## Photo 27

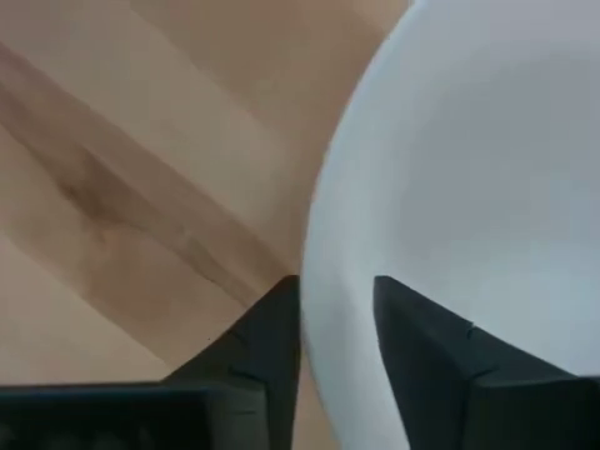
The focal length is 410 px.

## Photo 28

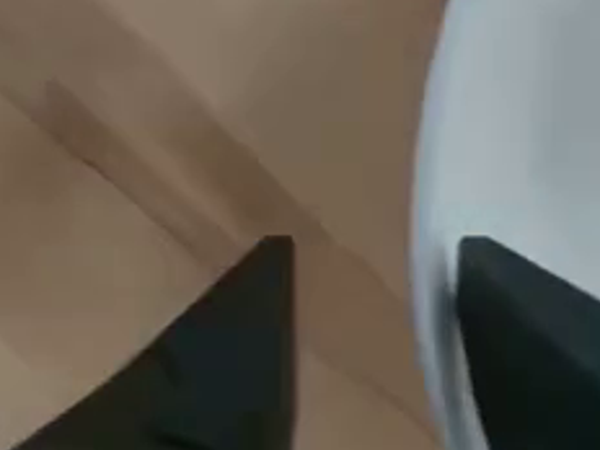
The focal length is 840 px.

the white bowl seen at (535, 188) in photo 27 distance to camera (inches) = 4.9
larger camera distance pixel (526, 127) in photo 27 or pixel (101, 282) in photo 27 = pixel (101, 282) in photo 27
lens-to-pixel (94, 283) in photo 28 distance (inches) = 6.1
